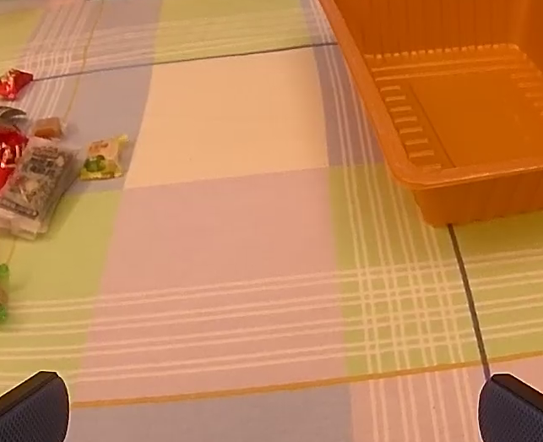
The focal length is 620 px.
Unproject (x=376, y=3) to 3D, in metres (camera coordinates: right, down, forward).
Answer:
(0.091, -0.189, 0.527)

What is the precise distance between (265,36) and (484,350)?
384mm

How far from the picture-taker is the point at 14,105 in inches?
21.70

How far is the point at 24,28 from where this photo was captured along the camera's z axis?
0.668 meters

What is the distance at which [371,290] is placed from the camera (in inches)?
14.28

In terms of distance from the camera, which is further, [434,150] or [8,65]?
[8,65]

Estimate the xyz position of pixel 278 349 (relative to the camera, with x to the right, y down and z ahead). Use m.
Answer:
(0.004, 0.069, 0.339)

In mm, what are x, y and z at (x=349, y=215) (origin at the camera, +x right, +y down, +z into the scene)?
(50, -3, 408)

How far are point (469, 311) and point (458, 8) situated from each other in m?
0.313

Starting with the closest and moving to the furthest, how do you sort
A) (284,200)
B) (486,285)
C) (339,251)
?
(486,285), (339,251), (284,200)

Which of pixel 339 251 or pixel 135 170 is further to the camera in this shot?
pixel 135 170

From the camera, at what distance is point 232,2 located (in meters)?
0.655

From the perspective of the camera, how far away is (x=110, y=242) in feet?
1.340

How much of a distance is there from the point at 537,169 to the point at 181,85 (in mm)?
322

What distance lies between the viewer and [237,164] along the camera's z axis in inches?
18.05

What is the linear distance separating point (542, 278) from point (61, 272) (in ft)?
0.981

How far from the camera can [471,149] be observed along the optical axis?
1.468 ft

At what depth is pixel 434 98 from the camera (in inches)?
19.64

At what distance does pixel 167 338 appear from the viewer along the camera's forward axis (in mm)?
350

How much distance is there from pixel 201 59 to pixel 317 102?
0.435 ft

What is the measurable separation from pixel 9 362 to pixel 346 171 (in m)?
0.256

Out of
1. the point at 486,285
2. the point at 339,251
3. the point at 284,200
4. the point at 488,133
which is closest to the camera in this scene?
the point at 486,285
